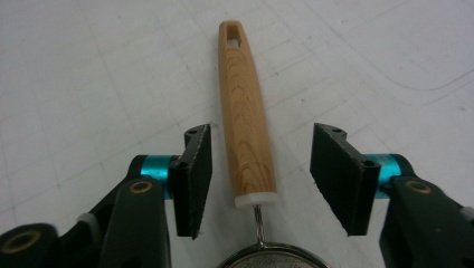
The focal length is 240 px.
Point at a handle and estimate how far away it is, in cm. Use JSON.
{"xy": [247, 143], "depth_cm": 11.7}
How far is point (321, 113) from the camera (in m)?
0.144
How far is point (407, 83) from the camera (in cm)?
15.1
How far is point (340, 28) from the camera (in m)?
0.172
